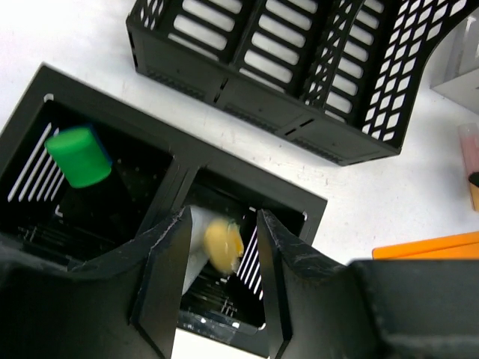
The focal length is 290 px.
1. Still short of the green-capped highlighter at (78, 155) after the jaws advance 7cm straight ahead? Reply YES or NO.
NO
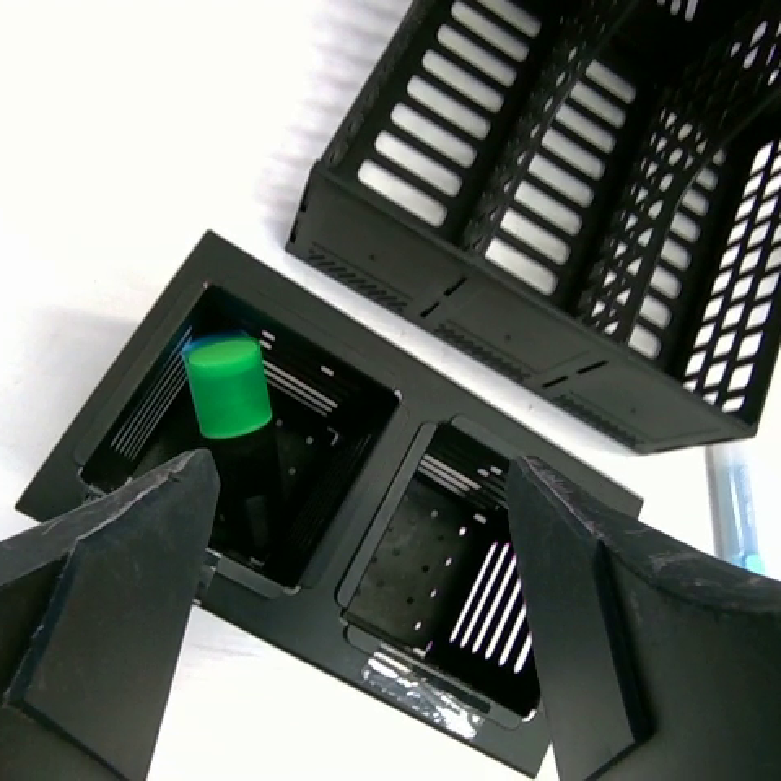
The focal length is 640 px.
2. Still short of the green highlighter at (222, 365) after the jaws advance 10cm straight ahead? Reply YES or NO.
NO
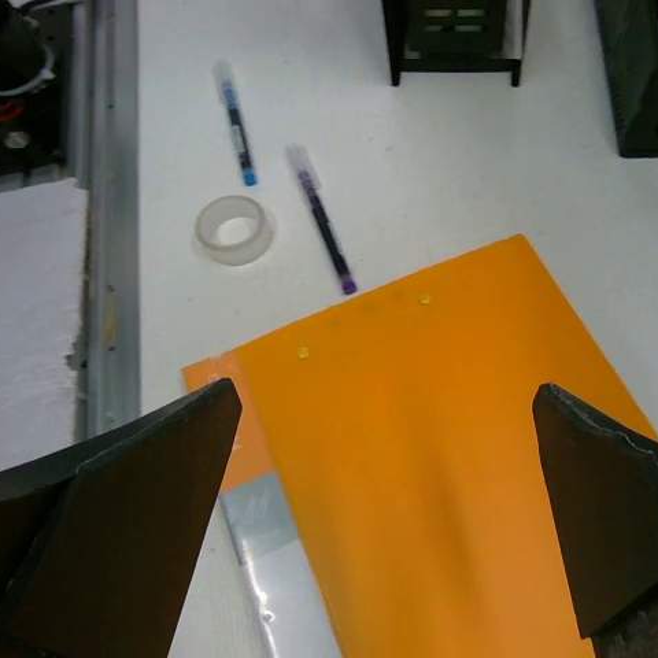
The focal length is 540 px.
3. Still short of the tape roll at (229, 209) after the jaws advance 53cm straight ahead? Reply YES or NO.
NO
